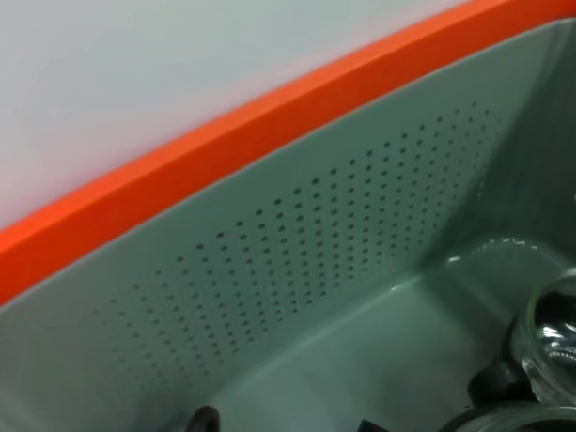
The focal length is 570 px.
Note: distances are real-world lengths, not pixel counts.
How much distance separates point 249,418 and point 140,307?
0.429 ft

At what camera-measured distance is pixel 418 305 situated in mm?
386

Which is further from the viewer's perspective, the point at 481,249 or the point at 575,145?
the point at 481,249

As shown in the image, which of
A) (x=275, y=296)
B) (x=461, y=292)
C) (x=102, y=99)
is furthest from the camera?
(x=461, y=292)

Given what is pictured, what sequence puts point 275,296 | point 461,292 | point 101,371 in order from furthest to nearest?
1. point 461,292
2. point 275,296
3. point 101,371

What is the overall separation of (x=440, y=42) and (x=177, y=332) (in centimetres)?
18.3

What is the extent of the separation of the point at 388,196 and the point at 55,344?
18.2 cm

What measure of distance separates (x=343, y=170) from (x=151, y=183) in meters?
0.100

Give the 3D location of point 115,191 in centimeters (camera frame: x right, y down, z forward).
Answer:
(-6.2, -0.9, 20.6)

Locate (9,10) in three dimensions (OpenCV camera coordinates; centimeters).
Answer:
(-8.5, -6.3, 17.5)

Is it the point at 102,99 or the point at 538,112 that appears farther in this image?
the point at 538,112

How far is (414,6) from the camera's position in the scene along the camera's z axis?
0.257m

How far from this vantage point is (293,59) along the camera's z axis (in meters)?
0.240

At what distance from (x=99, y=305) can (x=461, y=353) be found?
22.9 cm

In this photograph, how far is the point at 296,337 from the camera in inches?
14.55

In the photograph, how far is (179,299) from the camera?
0.873ft

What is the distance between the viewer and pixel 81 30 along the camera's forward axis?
0.190 meters

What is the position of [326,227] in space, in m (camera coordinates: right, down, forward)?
(0.020, 0.006, 0.301)

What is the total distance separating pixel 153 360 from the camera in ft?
0.942

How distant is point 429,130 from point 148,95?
148mm

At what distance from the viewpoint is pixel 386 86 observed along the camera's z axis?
0.252 m

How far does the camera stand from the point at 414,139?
0.293 metres

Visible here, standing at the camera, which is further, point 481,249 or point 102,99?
point 481,249
